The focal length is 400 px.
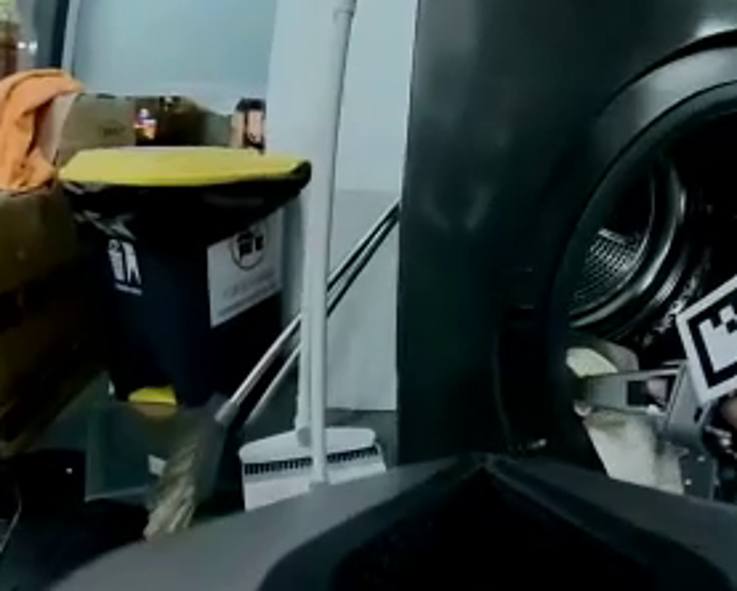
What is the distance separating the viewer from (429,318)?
0.261 m

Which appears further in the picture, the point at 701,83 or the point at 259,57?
the point at 259,57

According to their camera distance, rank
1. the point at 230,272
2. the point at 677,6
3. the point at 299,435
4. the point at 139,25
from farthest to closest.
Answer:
the point at 139,25 > the point at 230,272 > the point at 299,435 > the point at 677,6

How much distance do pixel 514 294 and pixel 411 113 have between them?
0.434ft

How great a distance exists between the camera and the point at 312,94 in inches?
34.69

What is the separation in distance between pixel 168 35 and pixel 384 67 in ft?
2.780

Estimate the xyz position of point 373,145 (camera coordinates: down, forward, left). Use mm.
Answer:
(-339, 882, -3)

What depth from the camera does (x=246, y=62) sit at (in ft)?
3.905

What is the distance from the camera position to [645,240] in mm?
666

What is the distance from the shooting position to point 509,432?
0.952ft

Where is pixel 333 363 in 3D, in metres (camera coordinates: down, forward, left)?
(0.151, 0.918, 0.079)

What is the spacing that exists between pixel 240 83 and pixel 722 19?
133.9 centimetres

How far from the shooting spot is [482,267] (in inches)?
9.57

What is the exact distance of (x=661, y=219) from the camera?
0.640 m

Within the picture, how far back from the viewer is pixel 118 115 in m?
1.002

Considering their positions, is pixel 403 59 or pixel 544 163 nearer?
pixel 544 163

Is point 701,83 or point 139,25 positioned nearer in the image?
point 701,83

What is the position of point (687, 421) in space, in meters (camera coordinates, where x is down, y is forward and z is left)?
(0.087, 0.200, -0.196)

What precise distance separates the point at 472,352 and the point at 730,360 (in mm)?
166

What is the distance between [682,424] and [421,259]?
0.662 ft

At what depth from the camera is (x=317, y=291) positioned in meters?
0.525

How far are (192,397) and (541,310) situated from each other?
2.472 feet

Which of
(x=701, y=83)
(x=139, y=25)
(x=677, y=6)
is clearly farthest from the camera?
(x=139, y=25)
